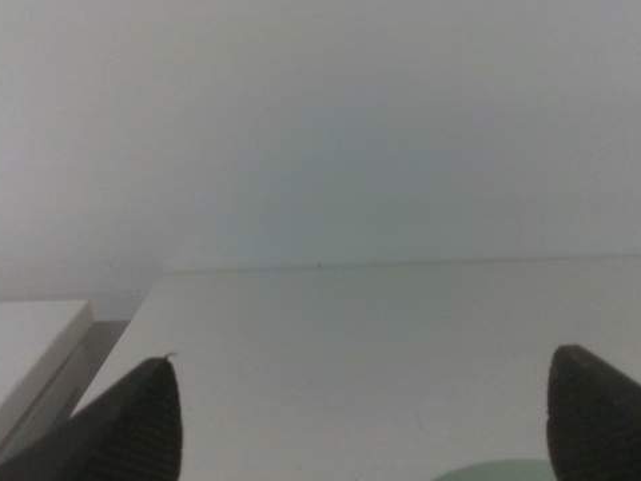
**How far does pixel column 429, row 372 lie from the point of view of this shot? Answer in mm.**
464 mm

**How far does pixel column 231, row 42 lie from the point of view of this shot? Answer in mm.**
577 mm

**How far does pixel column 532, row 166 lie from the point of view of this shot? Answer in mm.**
607 mm

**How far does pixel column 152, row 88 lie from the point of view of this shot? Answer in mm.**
598 mm

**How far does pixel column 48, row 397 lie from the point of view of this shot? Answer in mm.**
517 mm

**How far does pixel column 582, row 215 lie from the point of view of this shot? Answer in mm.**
625 mm

